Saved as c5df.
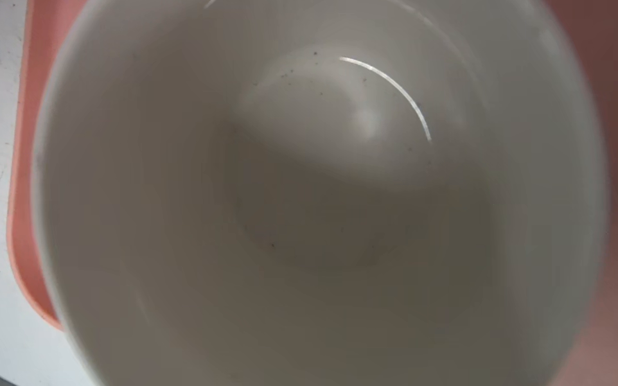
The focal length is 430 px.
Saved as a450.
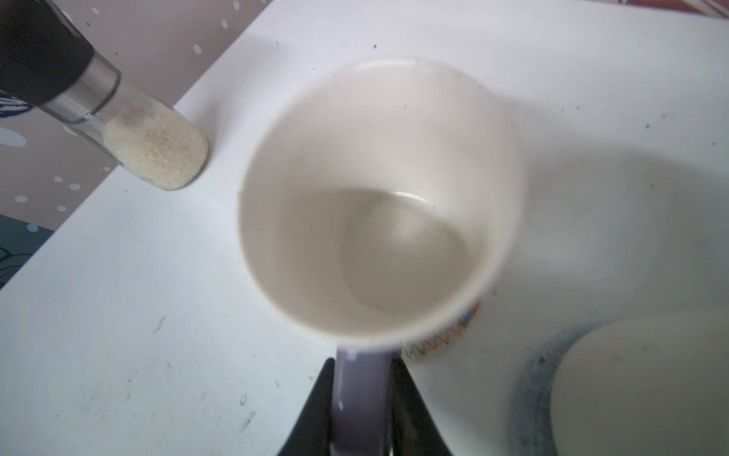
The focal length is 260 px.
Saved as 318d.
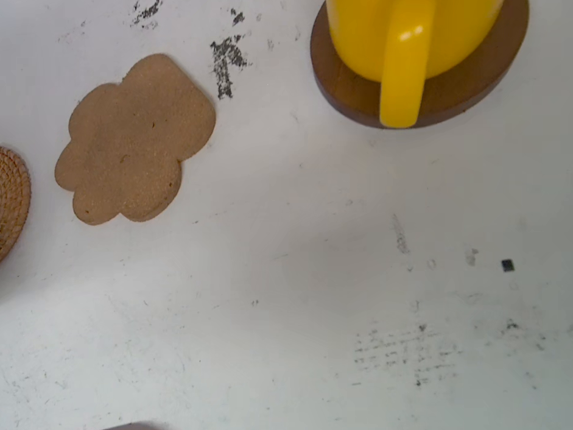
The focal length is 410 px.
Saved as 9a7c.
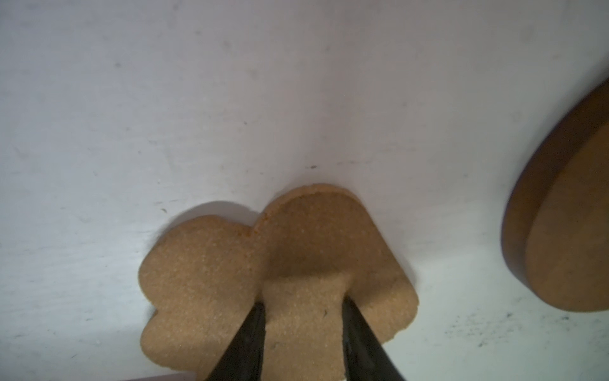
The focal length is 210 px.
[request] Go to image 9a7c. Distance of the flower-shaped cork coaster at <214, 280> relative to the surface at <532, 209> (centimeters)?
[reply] Approx. 11.9 cm.
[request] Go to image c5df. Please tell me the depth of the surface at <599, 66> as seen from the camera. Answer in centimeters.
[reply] Approx. 13.9 cm.
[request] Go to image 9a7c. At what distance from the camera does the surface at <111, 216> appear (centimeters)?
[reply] Approx. 7.2 cm.
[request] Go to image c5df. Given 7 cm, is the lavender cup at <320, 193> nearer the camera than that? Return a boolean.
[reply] False
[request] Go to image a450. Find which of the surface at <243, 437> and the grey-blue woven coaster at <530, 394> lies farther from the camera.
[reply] The surface at <243, 437>.
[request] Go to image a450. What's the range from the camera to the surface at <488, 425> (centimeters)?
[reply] Approx. 12.0 cm.
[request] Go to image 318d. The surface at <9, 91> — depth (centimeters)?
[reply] Approx. 33.4 cm.
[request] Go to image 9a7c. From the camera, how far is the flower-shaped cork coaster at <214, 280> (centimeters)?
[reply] Approx. 8.1 cm.
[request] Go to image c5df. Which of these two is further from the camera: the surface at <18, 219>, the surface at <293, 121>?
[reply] The surface at <18, 219>.
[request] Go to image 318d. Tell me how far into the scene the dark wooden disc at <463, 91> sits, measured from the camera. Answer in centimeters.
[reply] Approx. 25.0 cm.
